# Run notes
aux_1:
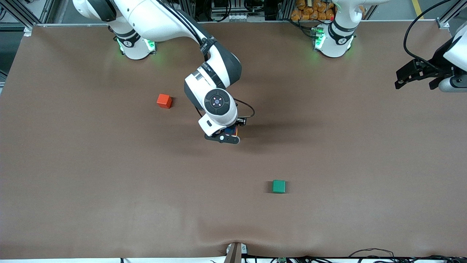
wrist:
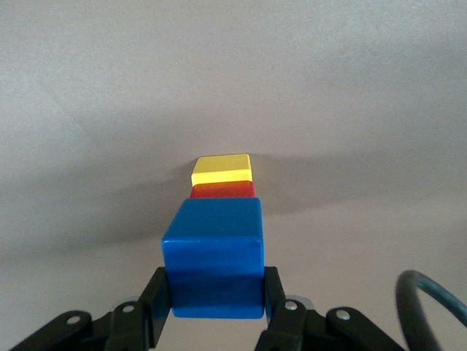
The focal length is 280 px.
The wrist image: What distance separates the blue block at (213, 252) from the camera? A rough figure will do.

14 cm

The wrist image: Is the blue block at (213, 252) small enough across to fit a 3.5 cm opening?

No

